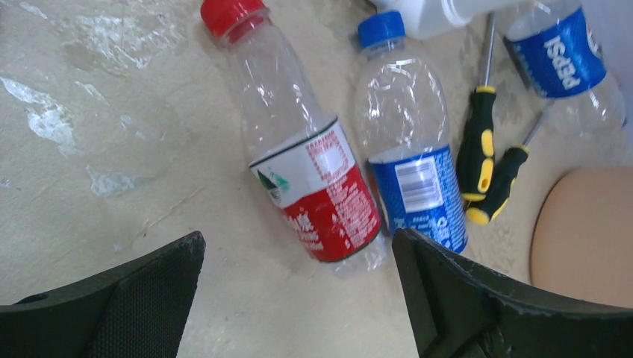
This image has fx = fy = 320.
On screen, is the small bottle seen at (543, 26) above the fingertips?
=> Yes.
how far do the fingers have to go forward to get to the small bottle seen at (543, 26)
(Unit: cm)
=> Roughly 20.8 cm ahead of the tips.
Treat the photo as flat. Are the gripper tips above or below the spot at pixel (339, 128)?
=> The gripper tips appear below the spot at pixel (339, 128) in the photo.
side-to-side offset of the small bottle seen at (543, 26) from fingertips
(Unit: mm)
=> 204 mm to the right.
